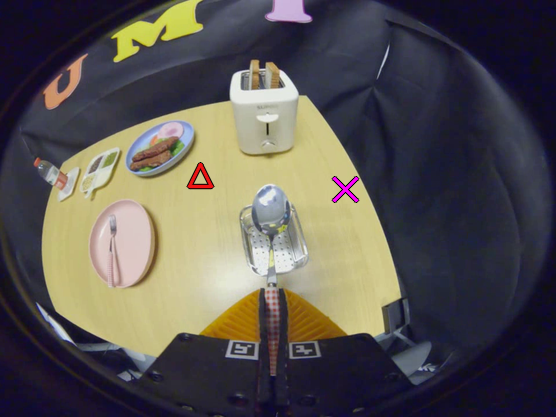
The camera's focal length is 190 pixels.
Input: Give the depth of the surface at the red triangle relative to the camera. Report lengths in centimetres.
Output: 38.6
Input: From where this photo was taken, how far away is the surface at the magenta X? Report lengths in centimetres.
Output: 38.2
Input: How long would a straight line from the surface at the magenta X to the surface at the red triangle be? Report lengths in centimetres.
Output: 31.9
